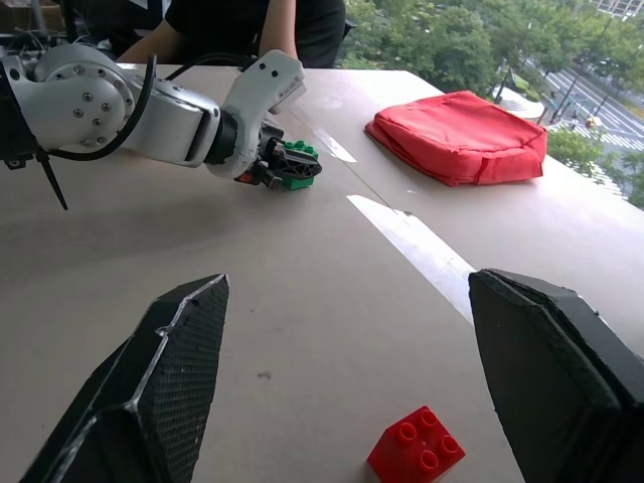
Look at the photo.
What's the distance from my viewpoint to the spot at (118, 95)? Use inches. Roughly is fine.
About 10in
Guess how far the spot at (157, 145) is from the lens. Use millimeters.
About 289mm
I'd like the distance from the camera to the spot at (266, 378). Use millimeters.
About 248mm
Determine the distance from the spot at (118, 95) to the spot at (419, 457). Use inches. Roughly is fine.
About 11in
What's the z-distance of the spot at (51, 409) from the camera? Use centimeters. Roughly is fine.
About 21cm
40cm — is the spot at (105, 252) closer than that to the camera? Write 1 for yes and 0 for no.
1
